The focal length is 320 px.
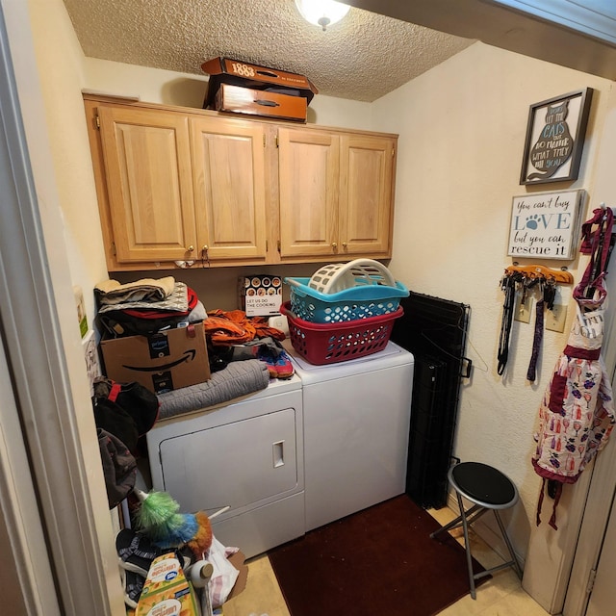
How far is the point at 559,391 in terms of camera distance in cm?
115

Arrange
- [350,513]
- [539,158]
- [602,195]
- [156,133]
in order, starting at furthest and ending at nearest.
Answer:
[350,513] → [156,133] → [539,158] → [602,195]

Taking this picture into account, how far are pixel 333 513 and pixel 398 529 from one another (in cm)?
36

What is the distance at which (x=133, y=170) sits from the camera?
1.52 metres

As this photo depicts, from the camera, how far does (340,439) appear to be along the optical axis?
167 centimetres

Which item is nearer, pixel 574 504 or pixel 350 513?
pixel 574 504

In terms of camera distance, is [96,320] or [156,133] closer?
[96,320]

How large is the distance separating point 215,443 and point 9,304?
43.6 inches

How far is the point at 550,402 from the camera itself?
1.19 m

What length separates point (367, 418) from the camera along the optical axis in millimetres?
1712

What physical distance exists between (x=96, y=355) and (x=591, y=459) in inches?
72.9

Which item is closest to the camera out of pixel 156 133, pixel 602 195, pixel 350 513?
pixel 602 195

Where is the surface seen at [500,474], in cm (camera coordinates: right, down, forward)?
(91, 79, 154)

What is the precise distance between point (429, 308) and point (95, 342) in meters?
1.65

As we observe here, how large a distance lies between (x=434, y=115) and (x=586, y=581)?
221 cm

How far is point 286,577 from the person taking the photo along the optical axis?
1.52 m

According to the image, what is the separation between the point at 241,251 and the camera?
5.81 feet

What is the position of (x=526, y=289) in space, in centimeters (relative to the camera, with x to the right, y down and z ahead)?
(94, -8, 139)

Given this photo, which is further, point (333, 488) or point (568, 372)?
point (333, 488)

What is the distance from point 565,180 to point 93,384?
5.95 ft

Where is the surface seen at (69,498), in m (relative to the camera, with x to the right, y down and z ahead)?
(-0.39, 0.31, 0.52)

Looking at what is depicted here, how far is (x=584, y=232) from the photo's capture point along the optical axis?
1098mm

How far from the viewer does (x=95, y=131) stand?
1.44m
